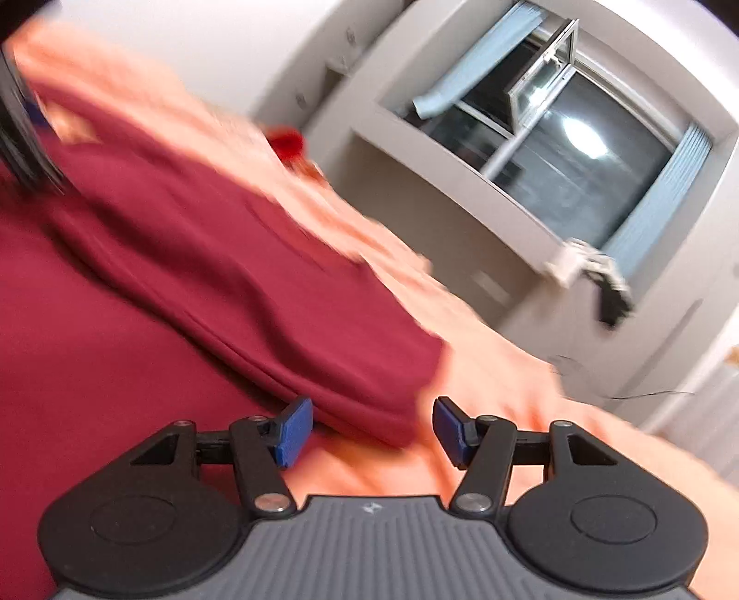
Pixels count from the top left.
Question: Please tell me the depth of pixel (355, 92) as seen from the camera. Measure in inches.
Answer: 69 in from the camera.

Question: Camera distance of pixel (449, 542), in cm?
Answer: That's 5 cm.

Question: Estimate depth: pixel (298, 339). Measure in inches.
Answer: Looks like 8 in.

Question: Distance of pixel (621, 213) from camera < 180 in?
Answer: yep

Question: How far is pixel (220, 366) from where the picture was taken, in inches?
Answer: Approximately 6 in.

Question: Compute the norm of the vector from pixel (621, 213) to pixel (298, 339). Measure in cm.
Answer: About 288 cm, straight-line.

